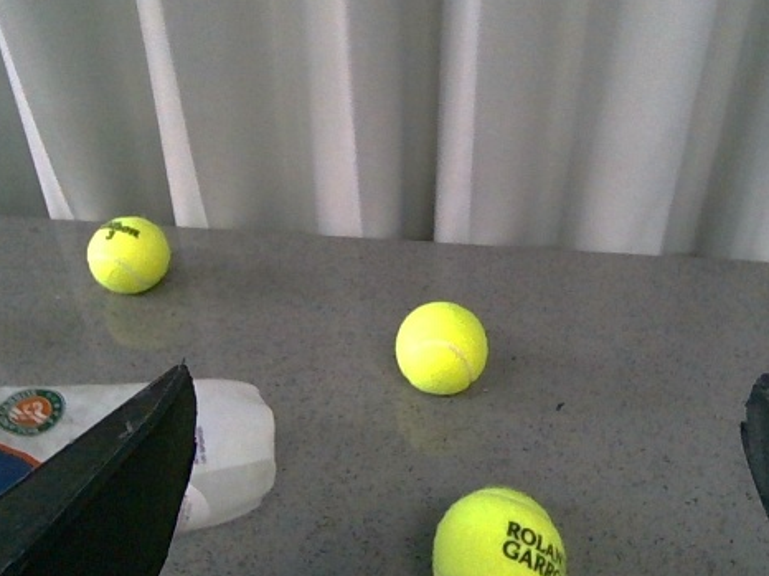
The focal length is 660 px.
How much should the claw move across and up or down to aim at the yellow ball seen at column 497, row 542? Use a full sentence.

The sideways and vertical offset from the gripper's axis to the yellow ball seen at column 497, row 542 is 35 mm to the right and 205 mm down.

Say the depth of the yellow ball seen at column 497, row 542. Use a full sentence.

From where the picture was taken, the yellow ball seen at column 497, row 542 is about 305 mm away.

